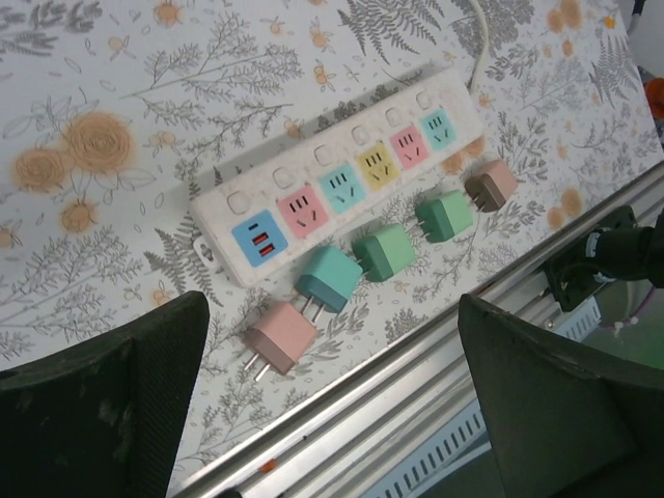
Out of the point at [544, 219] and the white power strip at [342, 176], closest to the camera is the white power strip at [342, 176].
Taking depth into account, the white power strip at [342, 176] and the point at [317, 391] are one hundred eighty-eight millimetres apart.
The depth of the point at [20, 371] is seventy-eight millimetres.
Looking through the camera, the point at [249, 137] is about three hundred forty-three millimetres away.
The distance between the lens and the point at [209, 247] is three hundred eighteen millimetres.
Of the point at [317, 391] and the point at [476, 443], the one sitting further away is the point at [476, 443].
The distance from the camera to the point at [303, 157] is three hundred thirty millimetres.
